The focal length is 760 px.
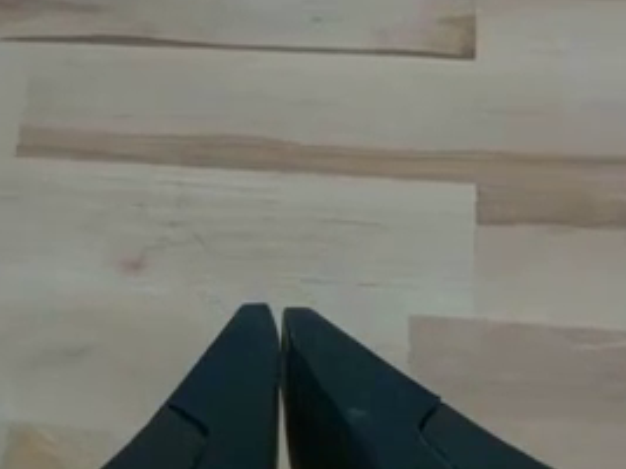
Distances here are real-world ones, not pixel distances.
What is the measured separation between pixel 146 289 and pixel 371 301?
0.239 feet

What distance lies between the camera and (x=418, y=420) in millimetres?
74

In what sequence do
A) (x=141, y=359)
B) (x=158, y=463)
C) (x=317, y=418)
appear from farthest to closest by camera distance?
(x=141, y=359), (x=317, y=418), (x=158, y=463)

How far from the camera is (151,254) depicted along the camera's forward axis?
25.0cm

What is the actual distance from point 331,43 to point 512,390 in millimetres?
129

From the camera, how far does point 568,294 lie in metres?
0.251

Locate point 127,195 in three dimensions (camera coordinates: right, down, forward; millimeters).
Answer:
(-63, -13, 254)

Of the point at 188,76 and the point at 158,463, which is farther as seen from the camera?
the point at 188,76

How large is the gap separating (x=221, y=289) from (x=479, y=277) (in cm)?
8.2

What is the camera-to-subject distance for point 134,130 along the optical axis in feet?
0.853

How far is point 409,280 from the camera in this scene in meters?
0.250

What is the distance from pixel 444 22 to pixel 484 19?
14mm

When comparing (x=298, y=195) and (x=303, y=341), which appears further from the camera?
(x=298, y=195)

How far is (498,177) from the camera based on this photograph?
10.21 inches

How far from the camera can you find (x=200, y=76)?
265 mm

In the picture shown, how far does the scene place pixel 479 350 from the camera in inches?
9.68

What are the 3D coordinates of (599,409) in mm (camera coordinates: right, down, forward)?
(85, 52, 243)

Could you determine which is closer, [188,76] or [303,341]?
[303,341]

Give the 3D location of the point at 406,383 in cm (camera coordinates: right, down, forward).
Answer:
(0.9, 1.5, 8.1)

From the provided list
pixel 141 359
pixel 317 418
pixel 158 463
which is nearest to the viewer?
pixel 158 463

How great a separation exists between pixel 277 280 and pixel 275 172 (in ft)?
0.120

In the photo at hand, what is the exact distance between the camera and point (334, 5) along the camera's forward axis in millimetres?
273
